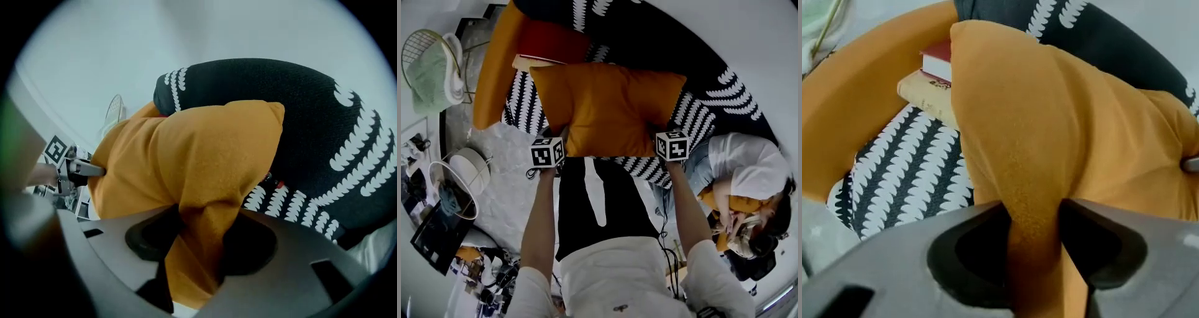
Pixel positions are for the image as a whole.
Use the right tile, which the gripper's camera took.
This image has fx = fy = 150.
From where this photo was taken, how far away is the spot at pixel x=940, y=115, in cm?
30.7
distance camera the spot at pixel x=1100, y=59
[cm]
26.8
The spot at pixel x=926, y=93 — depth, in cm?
30.3
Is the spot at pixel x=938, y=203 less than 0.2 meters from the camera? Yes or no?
No.
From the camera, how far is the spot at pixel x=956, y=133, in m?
0.327
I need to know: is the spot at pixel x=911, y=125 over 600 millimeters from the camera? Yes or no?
No.
